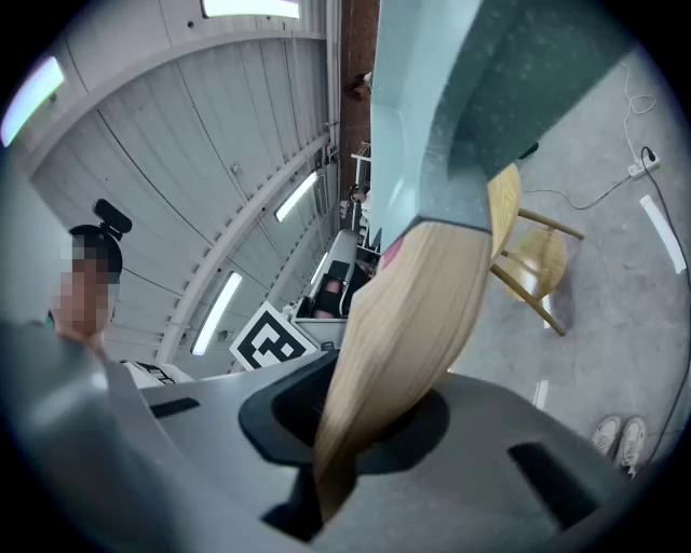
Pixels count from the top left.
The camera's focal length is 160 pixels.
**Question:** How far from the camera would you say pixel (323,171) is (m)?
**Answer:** roughly 3.35 m

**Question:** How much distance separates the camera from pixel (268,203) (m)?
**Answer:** roughly 2.51 m

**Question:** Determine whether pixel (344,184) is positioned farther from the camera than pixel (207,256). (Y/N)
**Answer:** Y

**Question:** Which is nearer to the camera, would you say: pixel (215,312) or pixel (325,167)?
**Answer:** pixel (215,312)

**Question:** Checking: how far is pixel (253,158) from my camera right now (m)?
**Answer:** roughly 1.78 m

